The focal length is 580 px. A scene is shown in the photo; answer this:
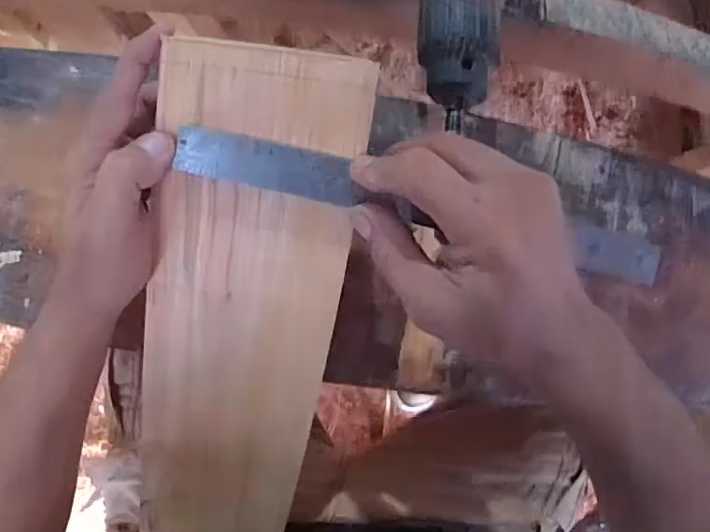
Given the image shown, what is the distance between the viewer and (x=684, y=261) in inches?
18.71

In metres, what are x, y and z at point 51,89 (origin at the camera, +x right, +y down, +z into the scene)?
(-0.241, -0.143, 0.402)

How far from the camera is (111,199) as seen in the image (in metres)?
0.271

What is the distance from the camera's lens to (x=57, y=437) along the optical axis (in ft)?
0.967

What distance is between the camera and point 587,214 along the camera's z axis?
45.9 centimetres

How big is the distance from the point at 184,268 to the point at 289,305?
0.212 ft

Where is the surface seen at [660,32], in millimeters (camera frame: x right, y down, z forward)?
(313, -214, 475)

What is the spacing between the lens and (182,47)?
0.273 meters

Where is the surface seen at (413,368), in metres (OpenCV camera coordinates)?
(0.045, 0.075, 0.419)

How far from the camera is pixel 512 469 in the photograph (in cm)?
52.4

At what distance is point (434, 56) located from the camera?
39.6 centimetres

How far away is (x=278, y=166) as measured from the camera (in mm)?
301

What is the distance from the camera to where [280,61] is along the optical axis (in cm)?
27.9
